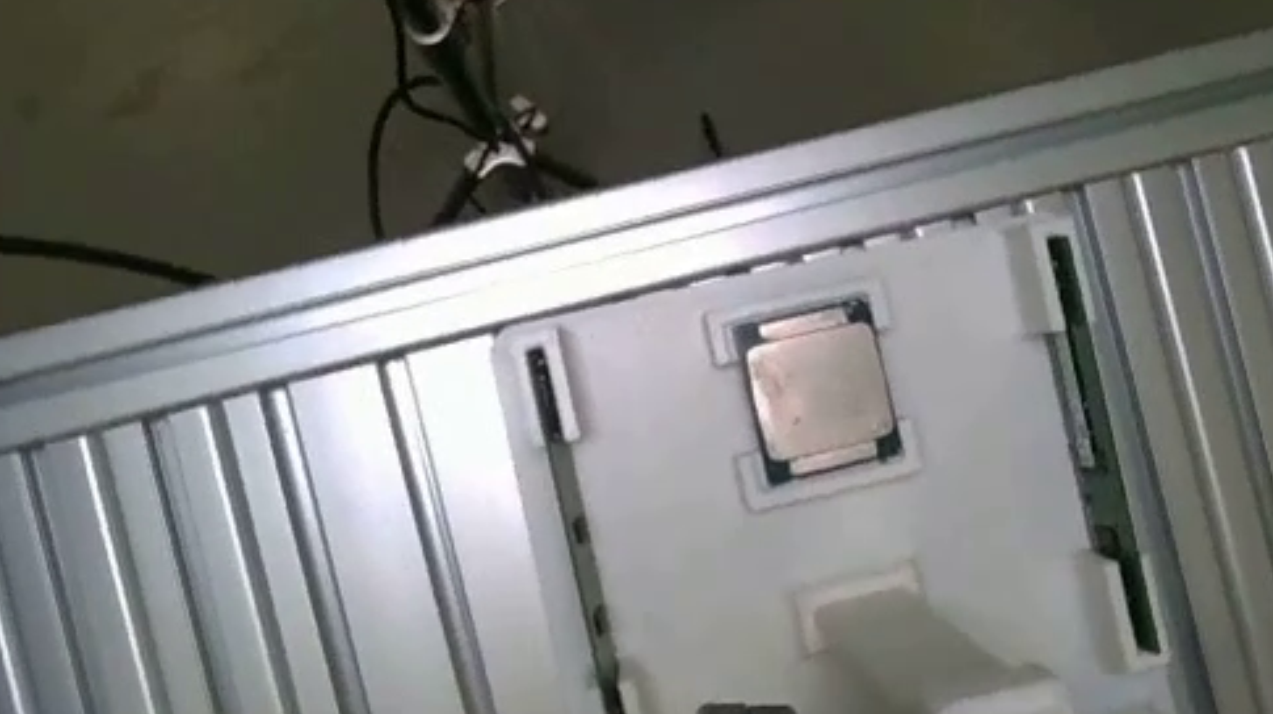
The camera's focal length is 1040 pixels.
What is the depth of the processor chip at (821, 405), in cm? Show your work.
Real size: about 5.0 cm
Edges: (801, 314), (835, 468)
Apparent size = sqrt((835 - 801)^2 + (468 - 314)^2) = 158 px
Depth = focal length * real size / apparent size = 1040 * 5.0 / 158 = 32.9 cm
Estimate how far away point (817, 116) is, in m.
1.210
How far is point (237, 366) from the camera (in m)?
0.339
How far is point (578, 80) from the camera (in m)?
1.204
